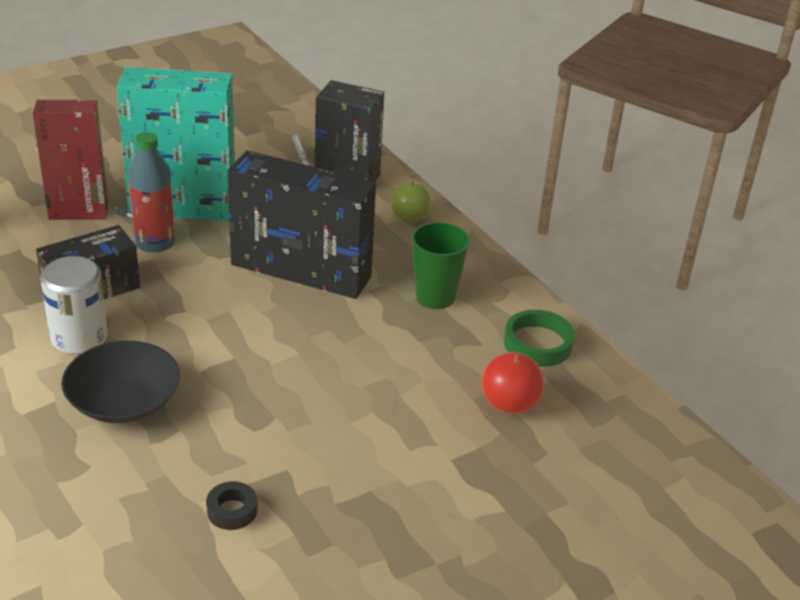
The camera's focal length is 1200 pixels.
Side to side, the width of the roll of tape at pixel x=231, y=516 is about 0.06 m.
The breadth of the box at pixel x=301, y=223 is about 0.21 m.
